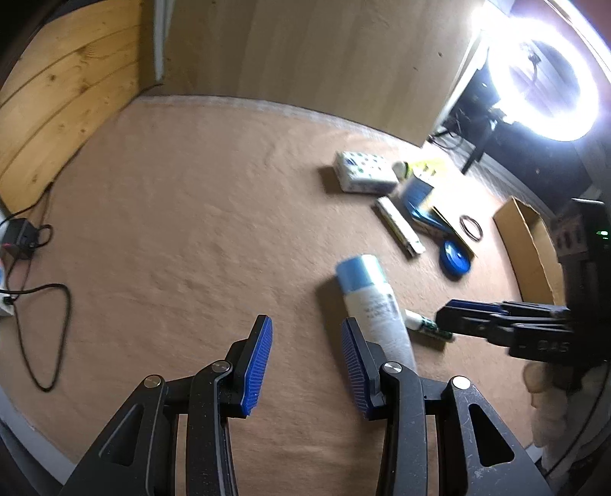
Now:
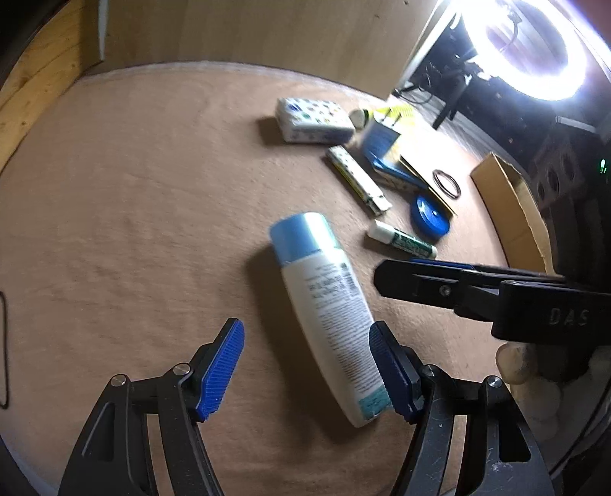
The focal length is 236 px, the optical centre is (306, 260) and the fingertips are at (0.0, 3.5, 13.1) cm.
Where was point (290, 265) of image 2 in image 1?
[351, 294]
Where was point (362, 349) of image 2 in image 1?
[399, 357]
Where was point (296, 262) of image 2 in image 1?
[356, 291]
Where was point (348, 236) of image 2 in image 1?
[391, 273]
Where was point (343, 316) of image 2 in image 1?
[387, 332]
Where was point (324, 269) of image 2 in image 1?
[376, 297]
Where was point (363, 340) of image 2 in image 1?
[400, 351]
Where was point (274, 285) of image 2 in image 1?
[338, 309]
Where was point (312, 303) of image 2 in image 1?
[366, 321]
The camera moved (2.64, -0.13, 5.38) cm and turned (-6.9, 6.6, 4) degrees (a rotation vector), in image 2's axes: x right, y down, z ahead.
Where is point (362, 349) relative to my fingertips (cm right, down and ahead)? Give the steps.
Same point in image 1: (399, 357)
Lens distortion: too large to triangulate
Depth ≈ 12.9 cm
Right of the camera ≈ 3.3 cm
Down from the camera ≈ 5.2 cm
From the fingertips = (right, down, depth) - fingertips = (3.3, 5.2, 12.9) - (0.0, 3.5, 13.1) = (3.3, 1.7, -0.2) cm
If I closed now, would that point be between the fingertips? maybe
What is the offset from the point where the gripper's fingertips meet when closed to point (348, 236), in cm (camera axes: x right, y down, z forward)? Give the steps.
Same point in image 1: (391, 273)
Lens distortion: too large to triangulate
Depth ≈ 19.1 cm
Right of the camera = (x - centre x) * depth / focal length = (348 - 306) * 19.1 / 236 = 3.4 cm
Down from the camera = (y - centre y) * depth / focal length = (236 - 260) * 19.1 / 236 = -1.9 cm
From the fingertips = (right, down, depth) - fingertips = (3.4, -1.9, 19.1) - (0.0, 3.5, 13.1) = (3.4, -5.4, 6.0) cm
If I closed now, would that point be between the fingertips? no
